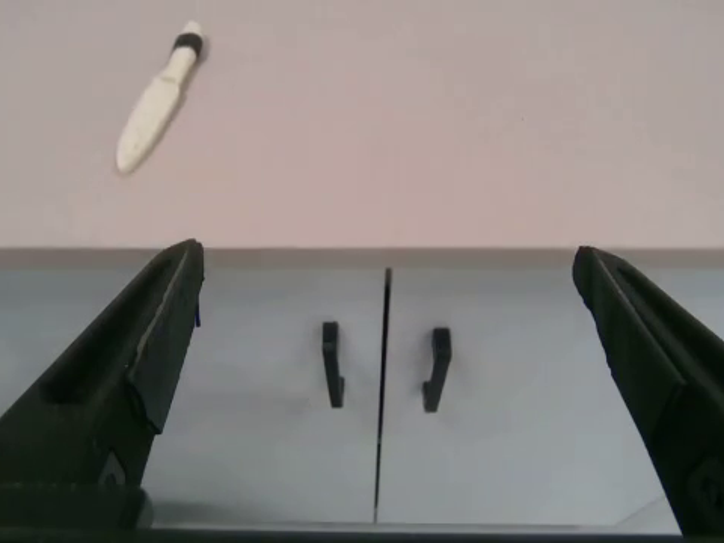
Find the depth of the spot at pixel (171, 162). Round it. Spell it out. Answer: thirty-one centimetres
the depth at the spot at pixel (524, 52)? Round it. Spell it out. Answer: thirty-eight centimetres
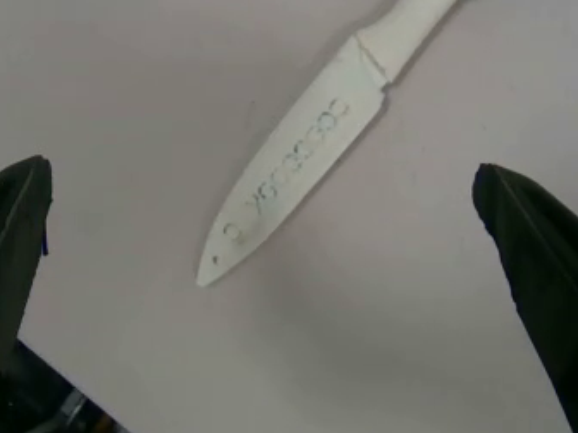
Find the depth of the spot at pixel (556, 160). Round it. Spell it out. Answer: twenty-two centimetres
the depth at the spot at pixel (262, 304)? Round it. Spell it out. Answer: twenty-two centimetres
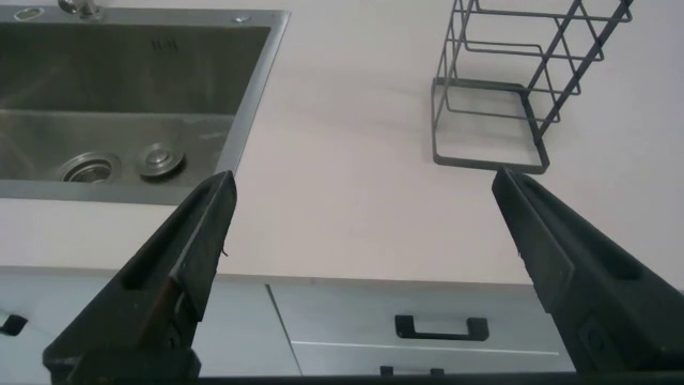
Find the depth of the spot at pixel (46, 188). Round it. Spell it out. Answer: thirty-five centimetres
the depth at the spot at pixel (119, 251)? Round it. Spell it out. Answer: thirty centimetres
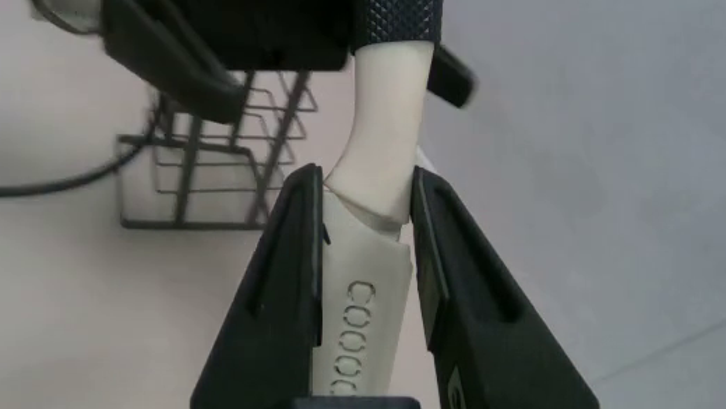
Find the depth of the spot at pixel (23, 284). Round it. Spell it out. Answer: thirty-five centimetres
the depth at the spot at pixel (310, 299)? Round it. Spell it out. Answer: eight centimetres
